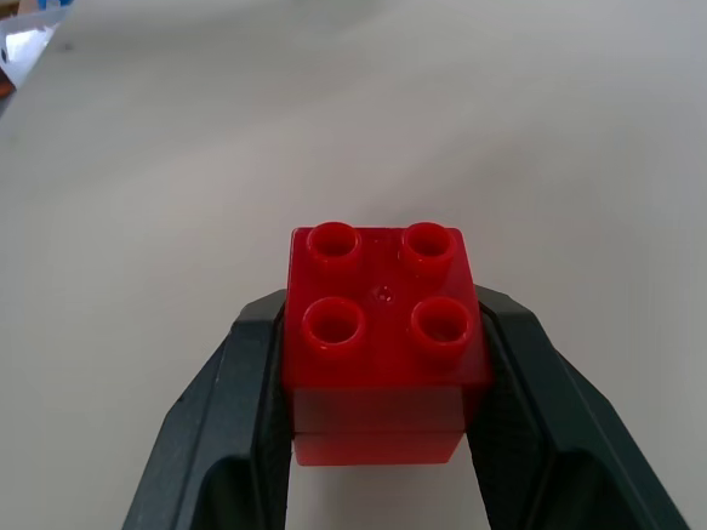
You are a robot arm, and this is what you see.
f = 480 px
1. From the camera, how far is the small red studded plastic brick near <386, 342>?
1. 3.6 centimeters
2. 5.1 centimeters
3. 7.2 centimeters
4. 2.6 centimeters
3.
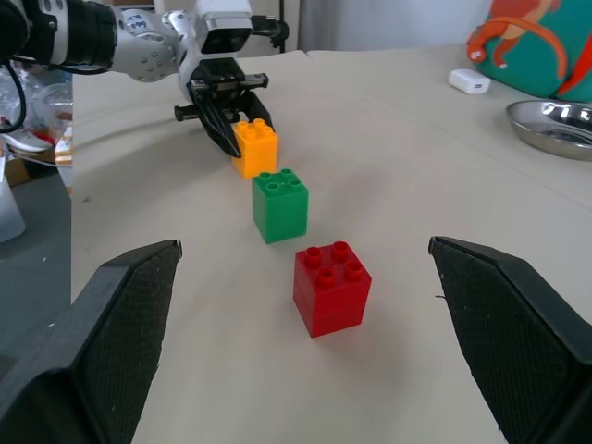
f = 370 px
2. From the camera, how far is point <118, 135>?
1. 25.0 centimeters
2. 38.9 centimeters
2.
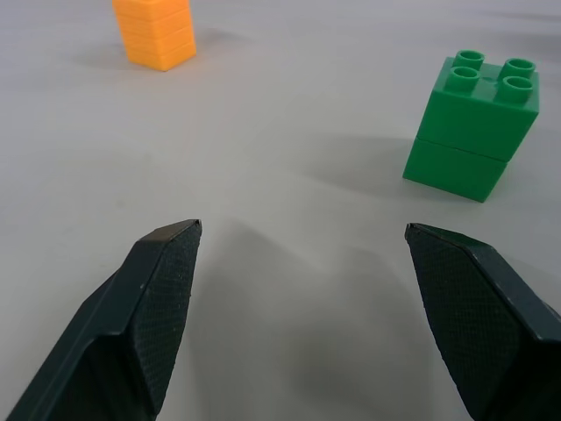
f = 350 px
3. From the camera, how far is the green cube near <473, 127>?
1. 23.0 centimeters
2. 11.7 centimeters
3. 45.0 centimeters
2.
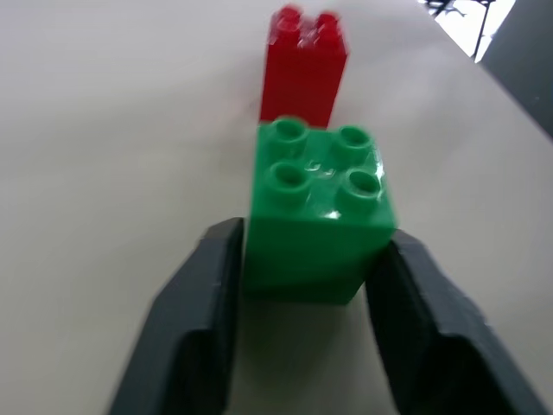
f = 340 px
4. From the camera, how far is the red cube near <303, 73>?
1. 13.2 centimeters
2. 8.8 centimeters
1.
